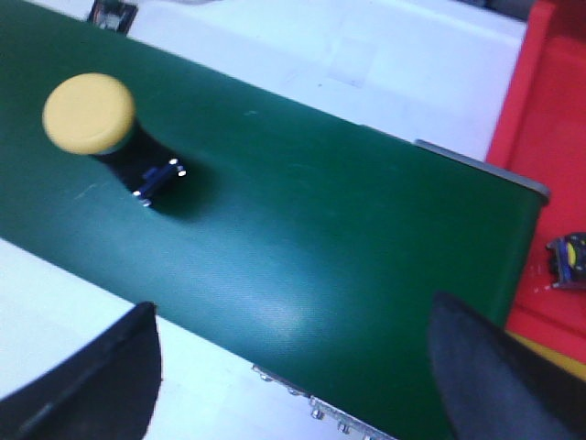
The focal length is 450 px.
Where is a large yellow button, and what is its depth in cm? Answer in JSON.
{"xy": [88, 114], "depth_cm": 15.9}
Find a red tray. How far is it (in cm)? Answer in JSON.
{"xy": [540, 135], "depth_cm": 33.5}
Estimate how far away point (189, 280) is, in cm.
24.5
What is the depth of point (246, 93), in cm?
27.6
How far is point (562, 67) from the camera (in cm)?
35.1
